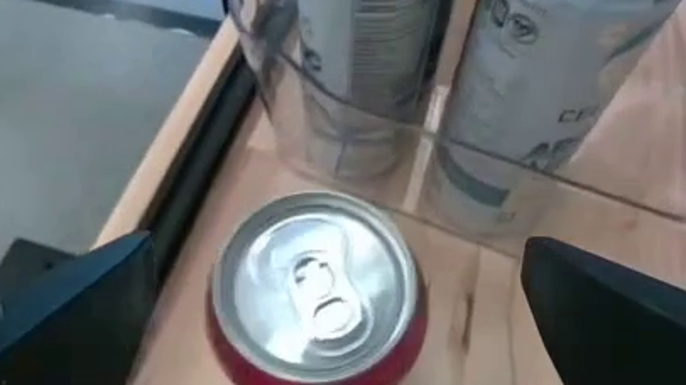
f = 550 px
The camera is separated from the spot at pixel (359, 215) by 16.1 cm.
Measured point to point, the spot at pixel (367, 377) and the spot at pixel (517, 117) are 11.6 cm apart.
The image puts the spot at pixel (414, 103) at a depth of 25.3 cm.
